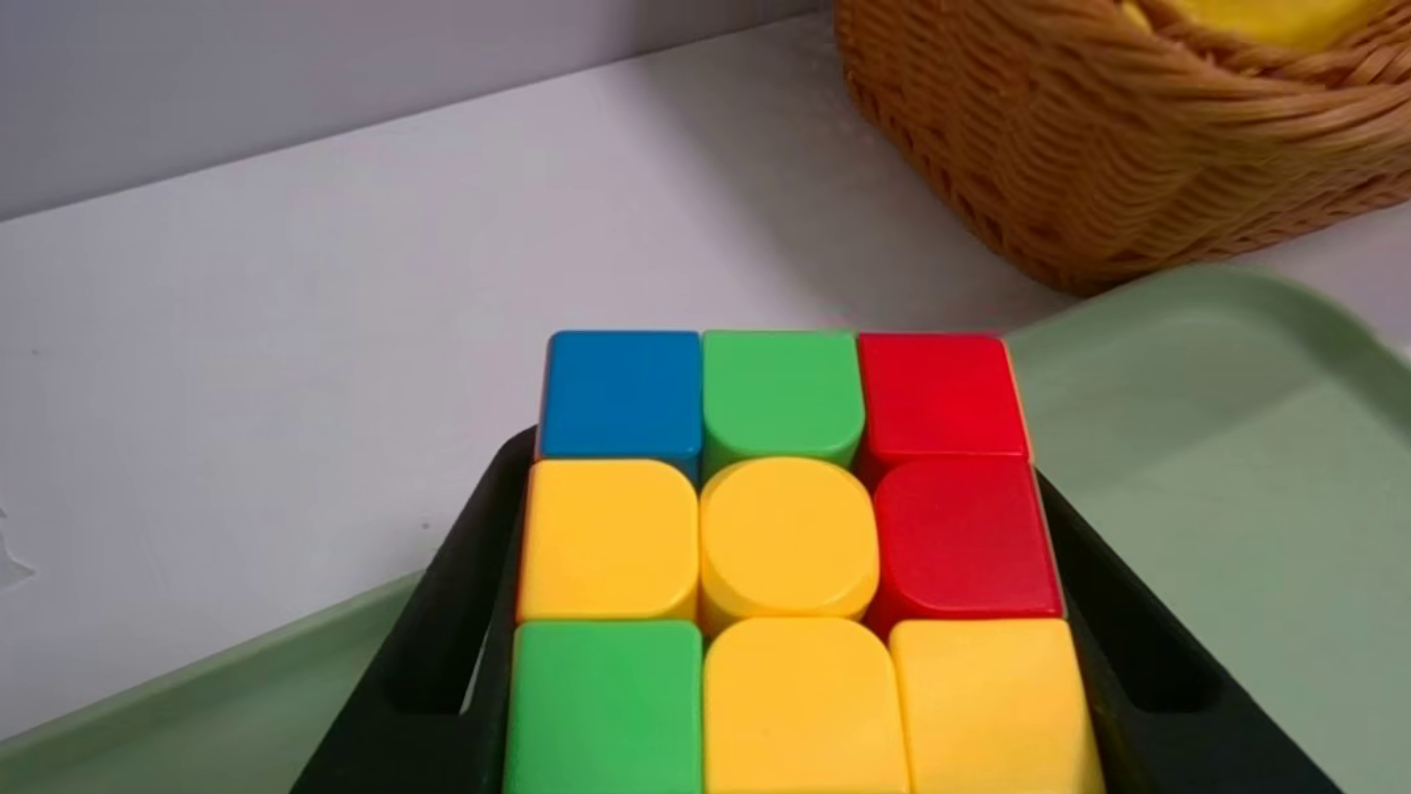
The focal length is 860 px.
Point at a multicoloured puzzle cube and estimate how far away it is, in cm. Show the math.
Position in the image: (799, 709)
Endpoints: (517, 605), (1062, 605)
Size in the image = 1062 - 517 = 545 px
Real size: about 5.8 cm
Distance = focal length * real size / size in the image = 860 * 5.8 / 545 = 9.2 cm
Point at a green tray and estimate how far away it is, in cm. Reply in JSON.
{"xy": [1304, 494], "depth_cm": 19.8}
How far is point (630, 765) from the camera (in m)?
0.081
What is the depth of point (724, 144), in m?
0.270
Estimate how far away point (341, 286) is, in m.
0.231
